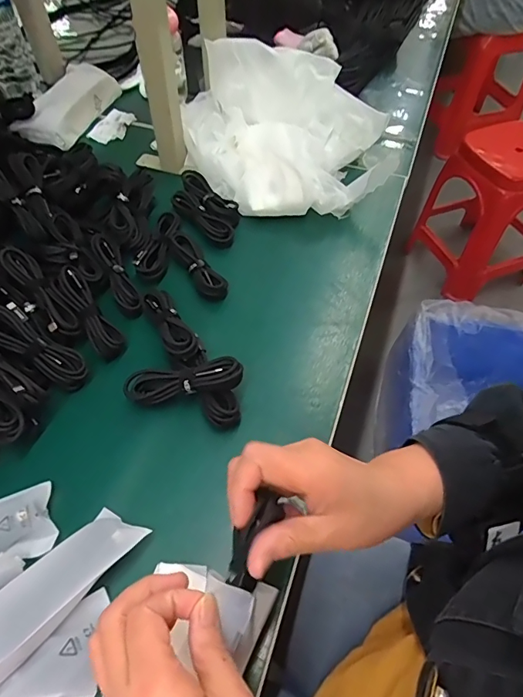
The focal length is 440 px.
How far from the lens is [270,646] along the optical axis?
32.7cm

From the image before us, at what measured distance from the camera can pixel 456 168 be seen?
1.31 meters

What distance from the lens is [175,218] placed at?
0.57m

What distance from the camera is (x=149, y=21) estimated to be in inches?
19.71

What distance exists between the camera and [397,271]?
1715 millimetres

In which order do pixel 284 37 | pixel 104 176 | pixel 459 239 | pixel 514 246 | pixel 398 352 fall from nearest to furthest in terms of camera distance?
pixel 104 176, pixel 284 37, pixel 398 352, pixel 514 246, pixel 459 239

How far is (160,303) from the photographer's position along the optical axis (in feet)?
1.57

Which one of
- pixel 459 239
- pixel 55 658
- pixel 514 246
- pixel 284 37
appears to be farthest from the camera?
pixel 459 239

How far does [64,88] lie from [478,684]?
0.89 meters

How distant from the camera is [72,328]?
1.482 feet

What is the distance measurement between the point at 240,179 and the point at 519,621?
0.56 metres

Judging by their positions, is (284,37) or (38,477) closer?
(38,477)

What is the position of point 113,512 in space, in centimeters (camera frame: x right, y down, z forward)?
(-12.8, 14.1, 38.0)

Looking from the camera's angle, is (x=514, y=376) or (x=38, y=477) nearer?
(x=38, y=477)

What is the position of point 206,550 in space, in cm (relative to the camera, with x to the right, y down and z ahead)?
(-4.5, 16.6, 36.3)

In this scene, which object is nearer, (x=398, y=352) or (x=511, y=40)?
(x=398, y=352)

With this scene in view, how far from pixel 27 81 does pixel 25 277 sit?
0.47m

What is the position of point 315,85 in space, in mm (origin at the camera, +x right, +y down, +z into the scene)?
(77, -378, 637)

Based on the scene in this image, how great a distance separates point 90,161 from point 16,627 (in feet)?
1.92

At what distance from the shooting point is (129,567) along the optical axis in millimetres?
352

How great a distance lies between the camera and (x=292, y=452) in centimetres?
26.6

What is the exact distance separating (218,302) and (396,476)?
0.30m

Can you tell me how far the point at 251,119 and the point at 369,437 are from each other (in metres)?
0.85
